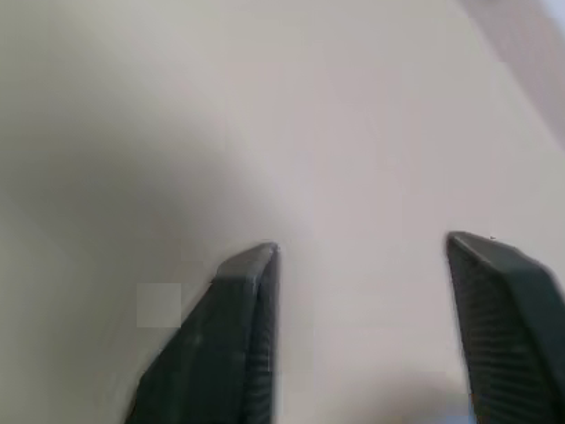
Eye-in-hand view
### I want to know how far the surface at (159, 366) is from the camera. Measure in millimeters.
The depth is 67 millimeters.

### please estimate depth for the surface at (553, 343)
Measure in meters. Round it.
Approximately 0.06 meters.

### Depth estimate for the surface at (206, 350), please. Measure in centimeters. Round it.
Approximately 7 centimeters.

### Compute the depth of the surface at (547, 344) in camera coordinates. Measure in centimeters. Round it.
Looks like 6 centimeters.

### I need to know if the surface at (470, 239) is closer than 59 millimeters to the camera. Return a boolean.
false

